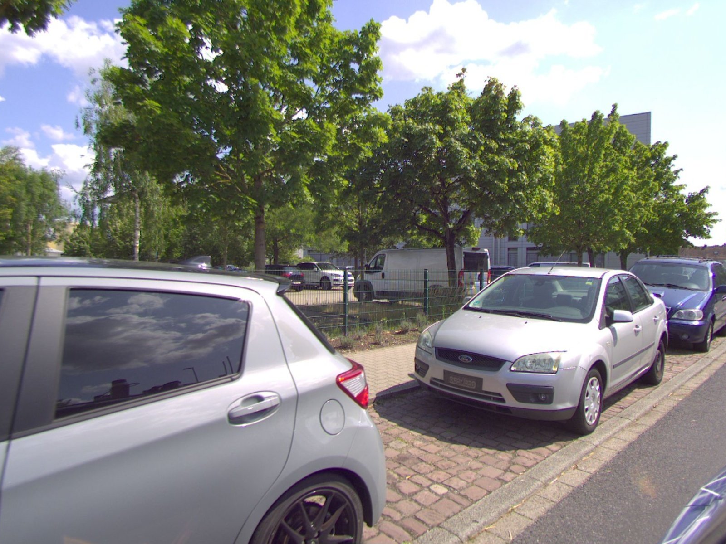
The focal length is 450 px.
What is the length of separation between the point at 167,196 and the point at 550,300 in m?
6.93

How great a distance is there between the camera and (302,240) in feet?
83.0

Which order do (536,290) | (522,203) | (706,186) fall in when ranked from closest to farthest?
(536,290), (522,203), (706,186)

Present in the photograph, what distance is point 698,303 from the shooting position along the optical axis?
8.45m

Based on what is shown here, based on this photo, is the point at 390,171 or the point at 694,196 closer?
the point at 390,171

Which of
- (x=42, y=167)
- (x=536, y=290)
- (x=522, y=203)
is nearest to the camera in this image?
(x=536, y=290)

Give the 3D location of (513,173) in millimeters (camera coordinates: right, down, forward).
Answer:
(3928, -2476, 11852)

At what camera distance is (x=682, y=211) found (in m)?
28.8

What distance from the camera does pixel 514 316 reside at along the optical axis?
4724mm

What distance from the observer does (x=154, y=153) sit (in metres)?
6.39

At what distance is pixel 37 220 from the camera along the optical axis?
119ft

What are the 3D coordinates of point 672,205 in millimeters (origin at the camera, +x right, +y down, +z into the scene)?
(19282, -4028, 28458)

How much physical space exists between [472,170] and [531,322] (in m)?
6.85

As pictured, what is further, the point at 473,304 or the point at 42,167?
the point at 42,167

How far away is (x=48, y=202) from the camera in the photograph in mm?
32127

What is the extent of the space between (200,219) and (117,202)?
1811 cm

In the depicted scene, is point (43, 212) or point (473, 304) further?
point (43, 212)

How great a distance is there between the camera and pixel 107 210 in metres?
22.2

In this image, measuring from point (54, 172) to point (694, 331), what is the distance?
1667 inches

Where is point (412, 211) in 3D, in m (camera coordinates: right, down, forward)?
(1.53, -1.83, 14.04)

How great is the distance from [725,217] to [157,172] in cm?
3380

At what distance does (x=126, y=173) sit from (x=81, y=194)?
56.4 ft

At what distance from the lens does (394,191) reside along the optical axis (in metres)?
11.9
